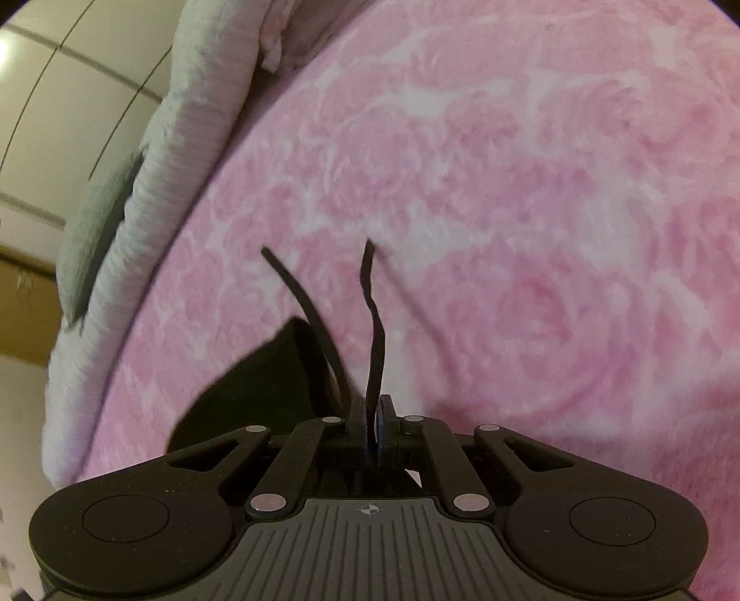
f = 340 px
Which is closer: the surface at x=81, y=251, the surface at x=174, y=416? -> the surface at x=174, y=416
distance from camera to the surface at x=612, y=171? Round it. -> 16cm
please estimate depth for the surface at x=520, y=231
Round it. -> 19cm
